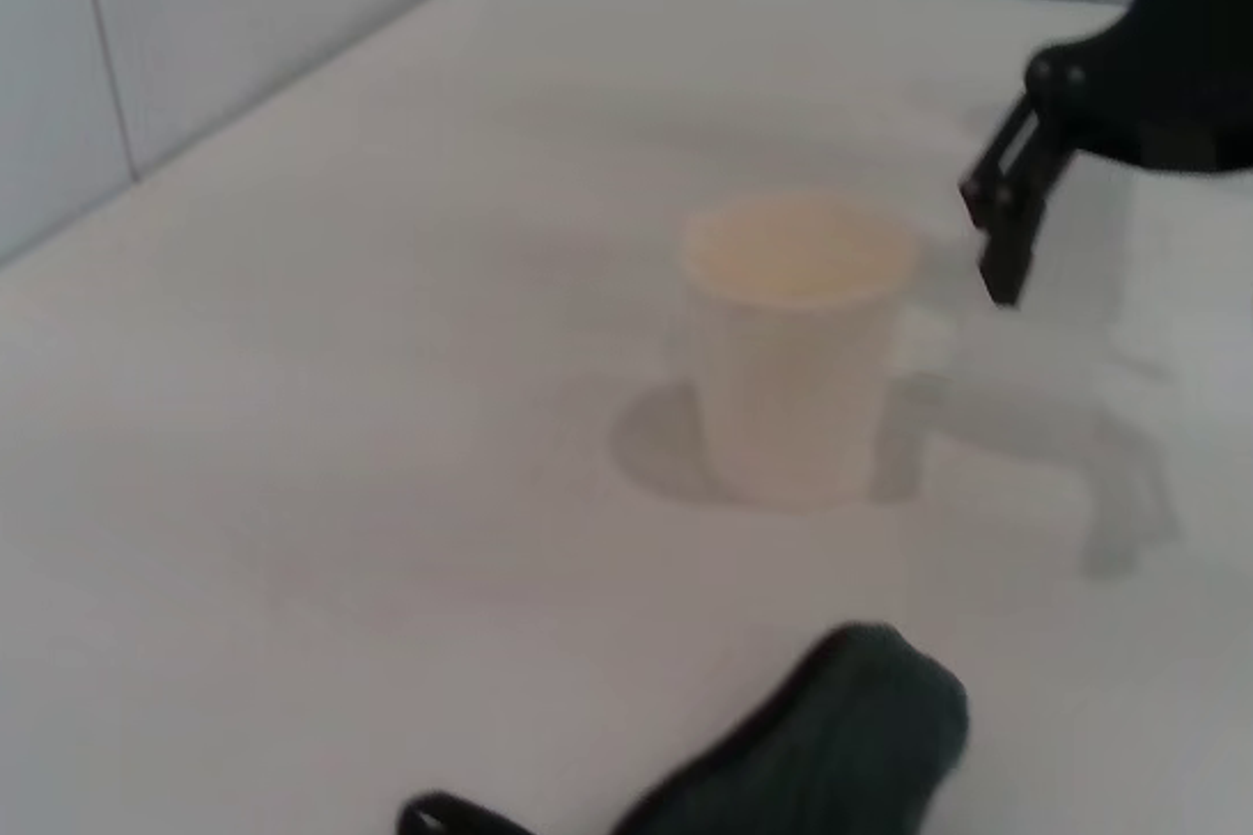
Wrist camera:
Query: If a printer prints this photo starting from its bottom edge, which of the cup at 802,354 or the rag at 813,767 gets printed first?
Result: the rag
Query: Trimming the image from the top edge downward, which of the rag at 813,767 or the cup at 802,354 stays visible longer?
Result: the rag
